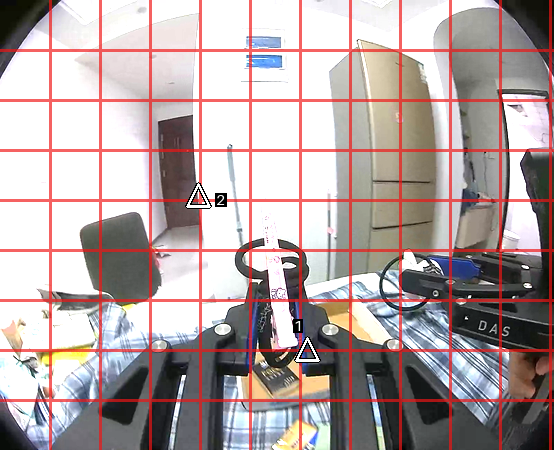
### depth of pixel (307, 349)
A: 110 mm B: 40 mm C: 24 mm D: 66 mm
D

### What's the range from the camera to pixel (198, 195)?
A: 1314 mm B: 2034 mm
A

